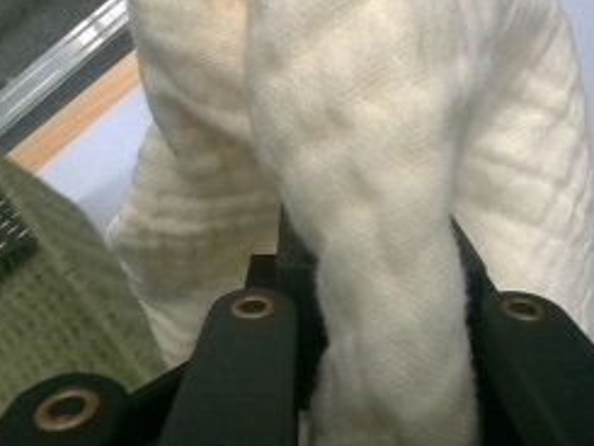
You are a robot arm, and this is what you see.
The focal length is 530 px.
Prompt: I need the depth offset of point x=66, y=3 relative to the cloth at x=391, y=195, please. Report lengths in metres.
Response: 1.228

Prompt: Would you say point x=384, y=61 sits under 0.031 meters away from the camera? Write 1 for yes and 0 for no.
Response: 0

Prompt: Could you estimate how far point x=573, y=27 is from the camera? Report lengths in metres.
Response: 0.404

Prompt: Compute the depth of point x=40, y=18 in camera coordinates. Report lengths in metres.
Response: 1.293

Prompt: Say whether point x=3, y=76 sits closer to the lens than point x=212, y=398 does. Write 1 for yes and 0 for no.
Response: 0

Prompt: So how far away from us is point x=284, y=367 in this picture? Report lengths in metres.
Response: 0.065

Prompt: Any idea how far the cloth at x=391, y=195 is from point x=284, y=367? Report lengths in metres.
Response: 0.028

